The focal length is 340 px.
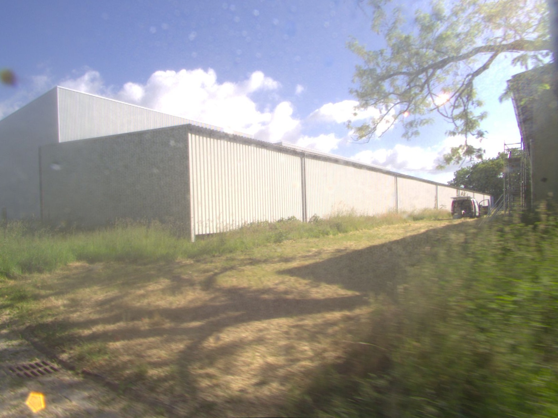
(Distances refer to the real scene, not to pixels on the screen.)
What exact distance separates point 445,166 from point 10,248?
557 inches

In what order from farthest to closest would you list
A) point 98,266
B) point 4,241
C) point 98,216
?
point 98,216 > point 4,241 > point 98,266

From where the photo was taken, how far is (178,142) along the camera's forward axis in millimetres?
12765

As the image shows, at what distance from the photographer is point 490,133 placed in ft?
35.7

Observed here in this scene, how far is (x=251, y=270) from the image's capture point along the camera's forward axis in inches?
296

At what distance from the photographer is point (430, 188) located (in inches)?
1593

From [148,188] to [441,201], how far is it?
40384mm

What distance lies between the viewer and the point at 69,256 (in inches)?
344

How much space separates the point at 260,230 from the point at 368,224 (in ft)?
28.8

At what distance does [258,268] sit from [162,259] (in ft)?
9.72

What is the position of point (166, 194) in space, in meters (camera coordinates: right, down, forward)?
(-4.38, -0.56, 13.22)

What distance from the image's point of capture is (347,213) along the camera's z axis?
20.7 metres

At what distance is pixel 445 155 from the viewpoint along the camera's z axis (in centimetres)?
1247

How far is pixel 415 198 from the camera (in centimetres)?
3530

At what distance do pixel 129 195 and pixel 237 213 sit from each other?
4.84m

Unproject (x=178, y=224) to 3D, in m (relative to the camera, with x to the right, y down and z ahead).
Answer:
(-3.83, 0.56, 12.84)

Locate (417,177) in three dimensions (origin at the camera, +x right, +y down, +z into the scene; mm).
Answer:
(14240, -3133, 35788)

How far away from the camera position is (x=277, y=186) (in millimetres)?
16574

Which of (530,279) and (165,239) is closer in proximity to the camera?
(530,279)

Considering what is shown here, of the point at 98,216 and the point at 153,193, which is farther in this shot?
the point at 98,216

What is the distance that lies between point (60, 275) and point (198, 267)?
3409 mm

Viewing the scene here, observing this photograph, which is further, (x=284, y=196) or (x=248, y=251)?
(x=284, y=196)

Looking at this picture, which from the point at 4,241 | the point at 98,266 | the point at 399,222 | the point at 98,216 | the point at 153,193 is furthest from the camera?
the point at 399,222
